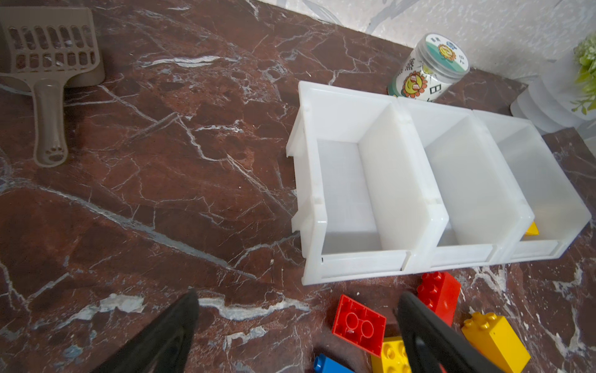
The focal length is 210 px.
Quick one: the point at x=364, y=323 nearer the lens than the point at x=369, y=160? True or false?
True
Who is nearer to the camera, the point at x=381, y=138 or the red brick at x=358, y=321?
The red brick at x=358, y=321
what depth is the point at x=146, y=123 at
About 24.0cm
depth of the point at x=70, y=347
About 15.6cm
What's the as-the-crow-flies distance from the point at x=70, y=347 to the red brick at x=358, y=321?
About 23.1cm
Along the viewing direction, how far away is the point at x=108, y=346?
About 16.1cm
